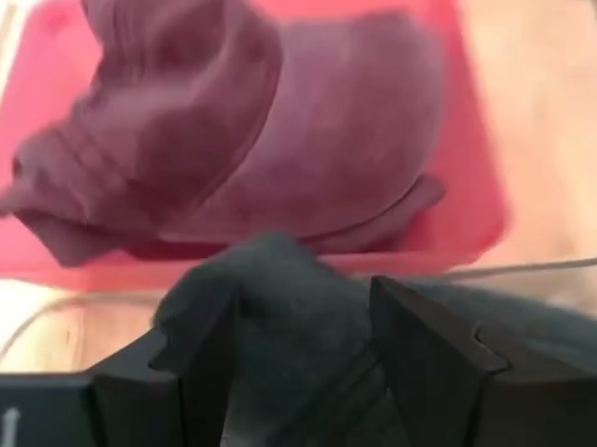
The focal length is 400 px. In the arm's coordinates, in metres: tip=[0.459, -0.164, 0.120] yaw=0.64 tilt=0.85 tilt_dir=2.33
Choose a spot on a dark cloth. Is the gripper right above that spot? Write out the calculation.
Dark cloth: at (292, 329)
Going straight down, the gripper lands at: (308, 296)
Offset right in the picture: about -0.004 m
Offset up in the picture: about -0.008 m
Picture right, in the arm's axes = (cos(yaw), sin(yaw)) = (cos(0.64), sin(0.64)) = (0.802, 0.597)
Picture up, in the arm's axes = (-sin(yaw), cos(yaw)) = (-0.597, 0.802)
Move = offset right * picture right + offset up * picture up = -0.004 * (0.802, 0.597) + (-0.008) * (-0.597, 0.802) = (0.002, -0.009) m
New position = tip + move = (0.459, -0.164) + (0.002, -0.009) = (0.461, -0.173) m
Distance to move = sqrt(0.002^2 + (-0.009)^2) = 0.009 m
Lined up (within 0.02 m)? 0.009 < 0.02, so yes
